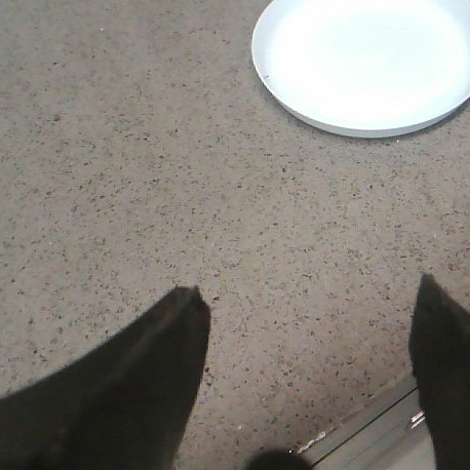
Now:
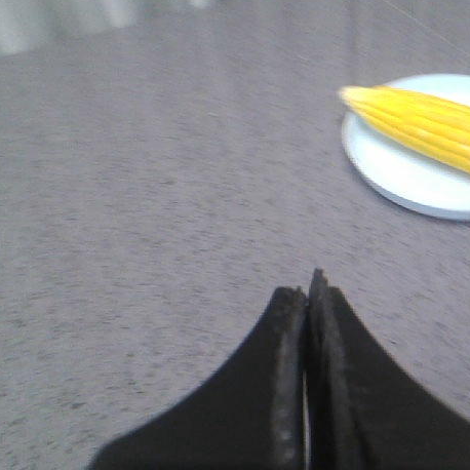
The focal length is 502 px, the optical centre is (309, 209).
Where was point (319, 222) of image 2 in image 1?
[229, 152]
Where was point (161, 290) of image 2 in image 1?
[61, 245]
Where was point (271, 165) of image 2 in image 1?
[173, 89]
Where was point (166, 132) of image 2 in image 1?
[51, 57]
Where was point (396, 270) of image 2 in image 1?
[310, 198]
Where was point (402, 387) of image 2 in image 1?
on the gripper
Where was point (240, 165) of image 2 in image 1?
[138, 91]
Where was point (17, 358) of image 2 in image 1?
out of view
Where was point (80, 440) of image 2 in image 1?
out of view
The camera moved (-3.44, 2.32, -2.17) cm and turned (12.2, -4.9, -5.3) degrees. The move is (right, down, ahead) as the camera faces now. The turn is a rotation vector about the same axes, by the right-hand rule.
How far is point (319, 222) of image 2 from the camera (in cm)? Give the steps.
Same point in image 1: (229, 152)
Lens distortion: small
With the camera's turn undone = (229, 152) rotated by (-12.2, 4.9, 5.3) degrees = (273, 254)
Shift in x = 273 - 319 = -46 px
Pixels from centre = 273 - 309 = -36 px
Depth = (focal length * move right - pixels from centre * move ahead) / shift = (502 * (-3.44) - (-36) * (-2.17)) / (-46) = (-1726.88 - 78.12) / (-46) = -1805 / (-46) = 39.2 cm
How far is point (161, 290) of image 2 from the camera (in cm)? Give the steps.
Same point in image 1: (61, 245)
Lens distortion: small
With the camera's turn undone = (61, 245) rotated by (-12.2, 4.9, 5.3) degrees = (98, 331)
Shift in x = 98 - 161 = -63 px
Pixels from centre = 98 - 309 = -211 px
Depth = (focal length * move right - pixels from centre * move ahead) / shift = (502 * (-3.44) - (-211) * (-2.17)) / (-63) = (-1726.88 - 457.87) / (-63) = -2184.75 / (-63) = 34.7 cm
